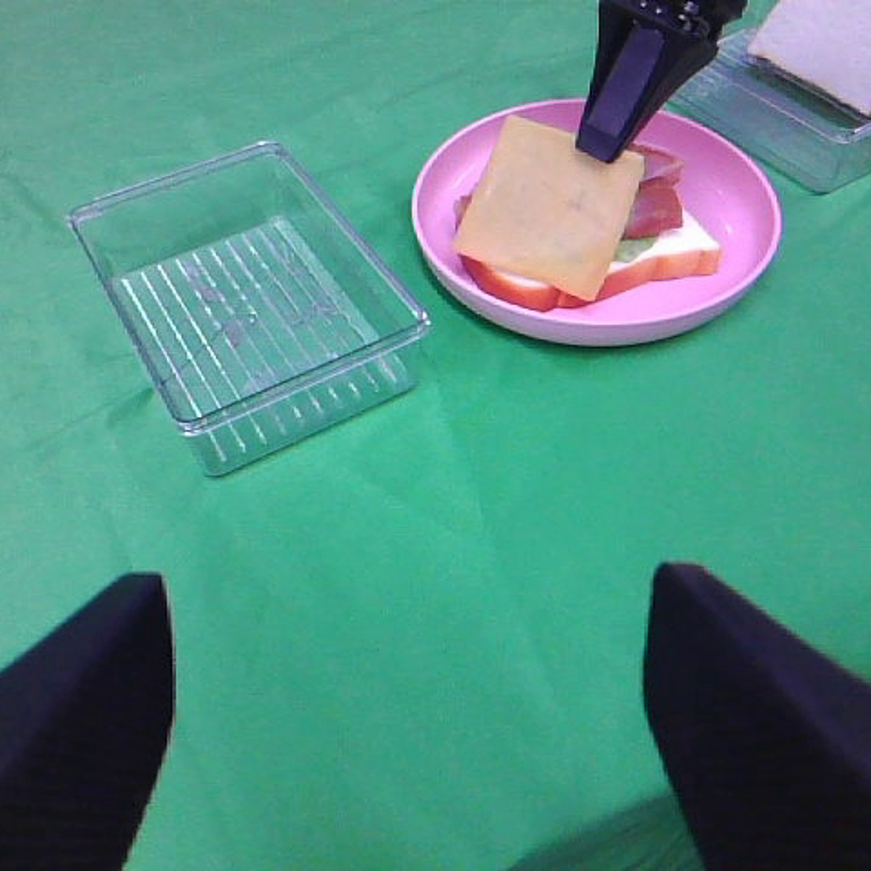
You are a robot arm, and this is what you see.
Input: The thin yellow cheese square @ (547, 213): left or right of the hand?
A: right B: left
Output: A
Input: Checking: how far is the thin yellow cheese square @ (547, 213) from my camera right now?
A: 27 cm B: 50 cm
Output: B
